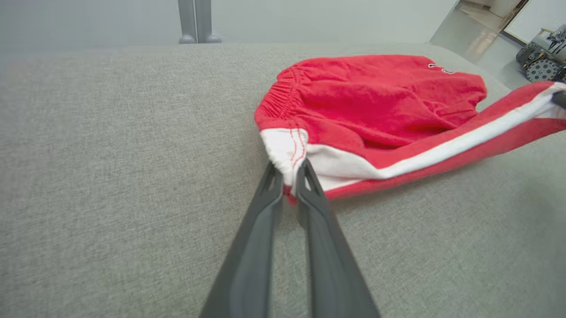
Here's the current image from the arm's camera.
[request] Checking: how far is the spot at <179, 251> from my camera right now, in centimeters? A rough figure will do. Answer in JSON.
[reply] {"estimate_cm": 13}
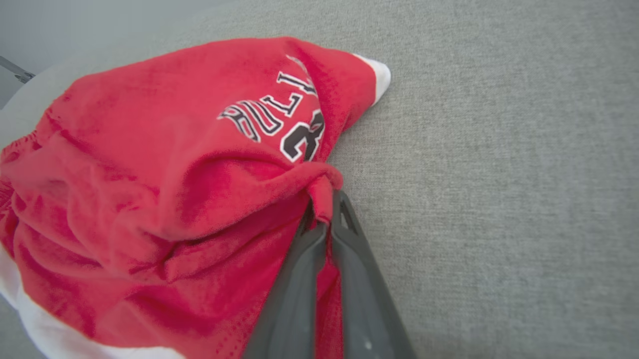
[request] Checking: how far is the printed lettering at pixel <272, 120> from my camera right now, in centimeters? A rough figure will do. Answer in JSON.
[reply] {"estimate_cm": 10}
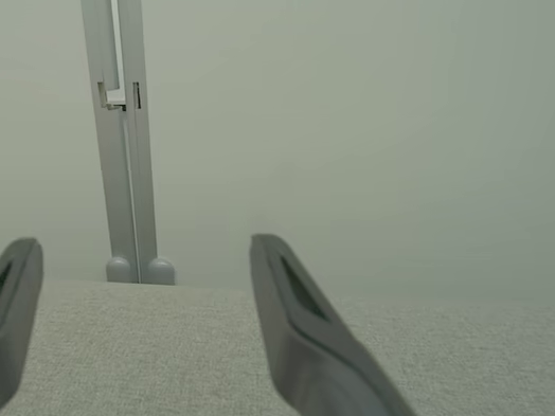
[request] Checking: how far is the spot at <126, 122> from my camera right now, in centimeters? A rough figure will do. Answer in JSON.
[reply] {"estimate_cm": 69}
